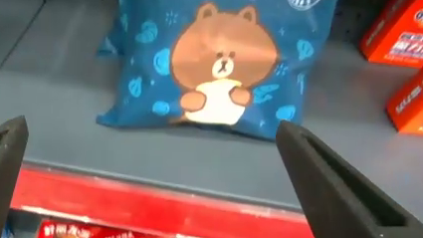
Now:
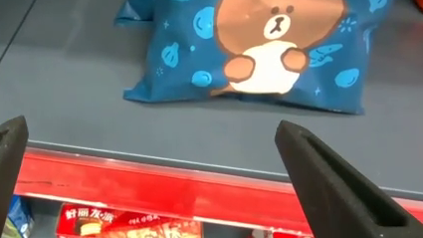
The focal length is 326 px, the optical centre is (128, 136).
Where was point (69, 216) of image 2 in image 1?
[47, 232]
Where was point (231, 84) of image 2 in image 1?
[186, 114]
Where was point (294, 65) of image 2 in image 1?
[240, 100]
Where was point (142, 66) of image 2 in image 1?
[114, 94]
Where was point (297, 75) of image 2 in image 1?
[243, 108]
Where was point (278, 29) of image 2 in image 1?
[224, 70]
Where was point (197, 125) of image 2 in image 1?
[159, 149]
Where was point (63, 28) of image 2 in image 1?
[48, 57]
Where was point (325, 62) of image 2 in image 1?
[267, 99]
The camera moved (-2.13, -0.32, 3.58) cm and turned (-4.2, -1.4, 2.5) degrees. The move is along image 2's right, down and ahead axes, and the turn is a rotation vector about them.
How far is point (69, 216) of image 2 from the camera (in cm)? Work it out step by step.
In image 1: (47, 232)
Lens distortion: small
Corrected for the turn = (47, 232) rotated by (4.2, 1.4, -2.5) degrees = (60, 209)
Parallax in x = 60 - 69 = -9 px, too small to triangulate
Depth by eye ≈ 54.3 cm
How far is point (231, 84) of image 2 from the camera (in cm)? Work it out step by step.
In image 1: (186, 114)
Lens distortion: small
Corrected for the turn = (186, 114) rotated by (4.2, 1.4, -2.5) degrees = (193, 87)
Parallax in x = 193 - 231 = -38 px
Pixels from centre = 193 - 128 = 65 px
Depth = (focal length · move right - pixels from centre · move ahead) / parallax = (326 · (-2.13) - 65 · 3.58) / (-38) = (-694.38 - 232.7) / (-38) = -927.08 / (-38) = 24.4 cm
